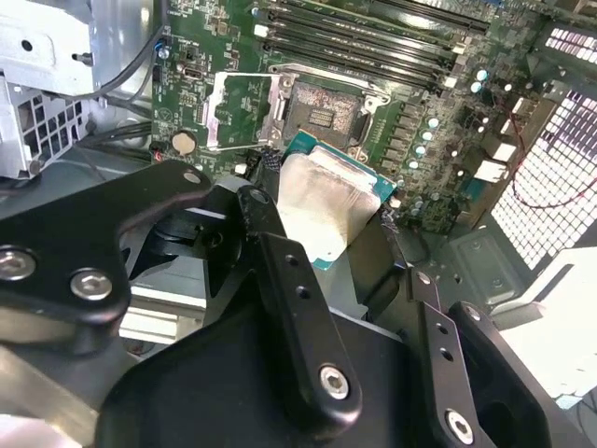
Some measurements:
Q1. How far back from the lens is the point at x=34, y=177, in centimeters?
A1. approx. 29.8cm

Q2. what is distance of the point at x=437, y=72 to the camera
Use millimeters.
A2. approx. 288mm

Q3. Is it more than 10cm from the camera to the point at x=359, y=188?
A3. yes

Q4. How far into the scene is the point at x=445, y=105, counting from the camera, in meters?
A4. approx. 0.308m

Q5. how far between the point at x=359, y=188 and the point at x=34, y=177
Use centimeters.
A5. approx. 28.5cm

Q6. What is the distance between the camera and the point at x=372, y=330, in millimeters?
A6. approx. 89mm

